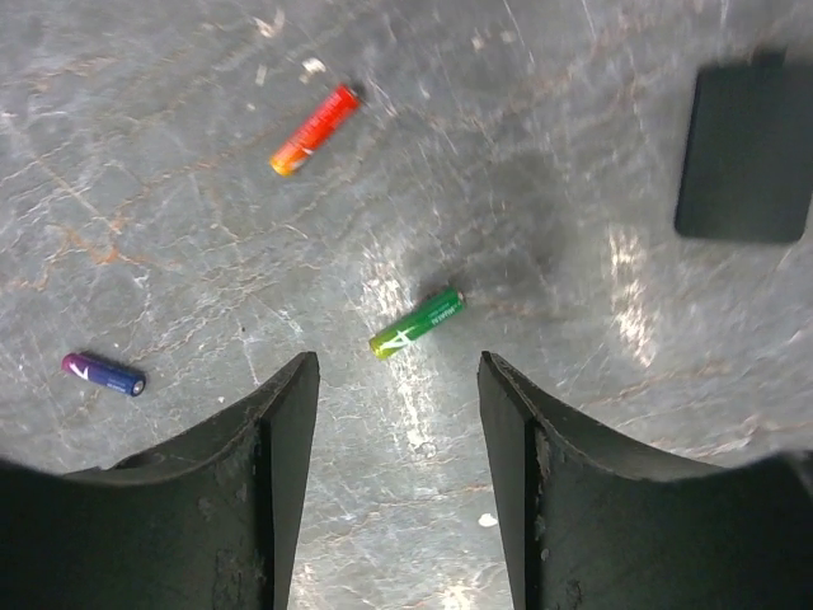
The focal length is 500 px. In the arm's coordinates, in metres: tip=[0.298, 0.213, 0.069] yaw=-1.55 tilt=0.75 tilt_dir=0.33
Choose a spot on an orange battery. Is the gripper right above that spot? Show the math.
Orange battery: pixel (343, 102)
Spot straight below the gripper: (433, 328)
Error right in the picture ≈ -0.032 m
Error up in the picture ≈ 0.087 m
Picture right, in the arm's axes = (cos(yaw), sin(yaw)) = (cos(-1.55), sin(-1.55)) = (0.021, -1.000)
Picture up, in the arm's axes = (-sin(yaw), cos(yaw)) = (1.000, 0.021)
Move = error right × picture right + error up × picture up = -0.032 × (0.021, -1.000) + 0.087 × (1.000, 0.021) = (0.086, 0.034) m
Target = tip + move = (0.298, 0.213) + (0.086, 0.034) = (0.384, 0.247) m
Distance to move = √(0.086² + 0.034²) = 0.092 m
Lined up (within 0.02 m)? 0.092 ≥ 0.02, so no
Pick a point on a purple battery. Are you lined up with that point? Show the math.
Purple battery: pixel (128, 381)
Spot straight below the gripper: (433, 328)
Error right in the picture ≈ -0.151 m
Error up in the picture ≈ -0.033 m
Picture right, in the arm's axes = (cos(yaw), sin(yaw)) = (cos(-1.55), sin(-1.55)) = (0.021, -1.000)
Picture up, in the arm's axes = (-sin(yaw), cos(yaw)) = (1.000, 0.021)
Move = error right × picture right + error up × picture up = -0.151 × (0.021, -1.000) + (-0.033) × (1.000, 0.021) = (-0.036, 0.150) m
Target = tip + move = (0.298, 0.213) + (-0.036, 0.150) = (0.262, 0.363) m
Distance to move = √((-0.036)² + 0.150²) = 0.154 m
Lined up (within 0.02 m)? 0.154 ≥ 0.02, so no
